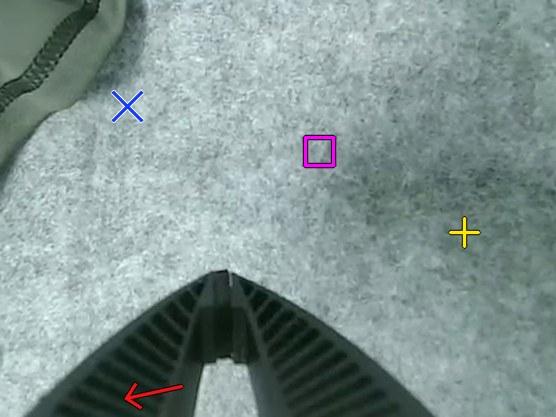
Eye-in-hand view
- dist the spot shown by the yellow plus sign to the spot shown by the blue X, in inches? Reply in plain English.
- roughly 4.8 in
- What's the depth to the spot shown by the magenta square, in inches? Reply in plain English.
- It's roughly 7.6 in from the lens.
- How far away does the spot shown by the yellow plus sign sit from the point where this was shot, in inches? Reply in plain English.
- It's roughly 7.5 in from the lens.
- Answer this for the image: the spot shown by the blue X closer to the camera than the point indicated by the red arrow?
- No
